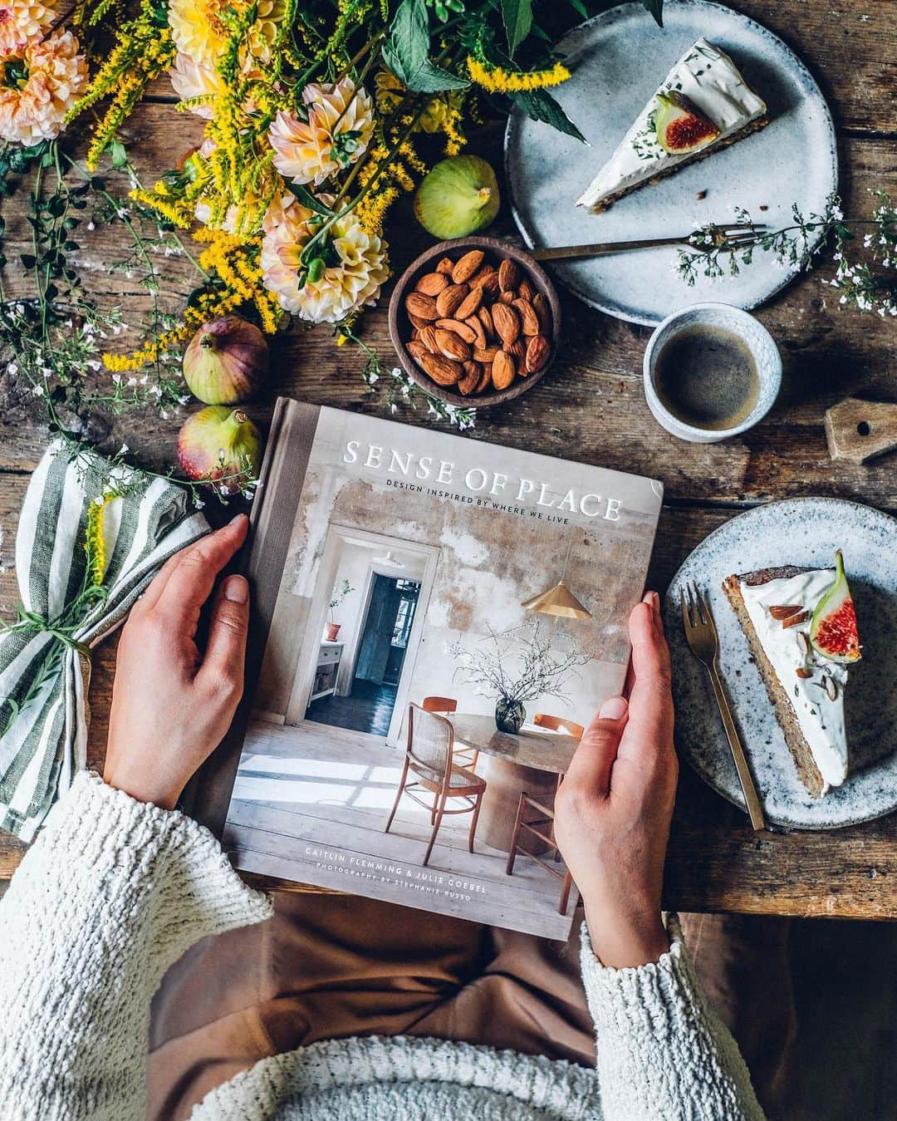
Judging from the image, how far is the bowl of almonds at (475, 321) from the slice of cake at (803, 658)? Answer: A straight line from the bowl of almonds at (475, 321) to the slice of cake at (803, 658) would be 28.3 cm long.
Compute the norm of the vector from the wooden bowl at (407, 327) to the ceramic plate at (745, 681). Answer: In the real scene, the wooden bowl at (407, 327) and the ceramic plate at (745, 681) are separated by 30.7 cm, point to point.
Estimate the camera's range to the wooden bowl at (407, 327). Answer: Seen from the camera, the wooden bowl at (407, 327) lies at a depth of 65.9 cm.
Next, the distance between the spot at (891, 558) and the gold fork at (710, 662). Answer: distance from the spot at (891, 558) to the gold fork at (710, 662) is roughly 13.2 cm
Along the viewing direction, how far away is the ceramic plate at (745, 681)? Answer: From the lens, the ceramic plate at (745, 681) is about 68.3 cm away.
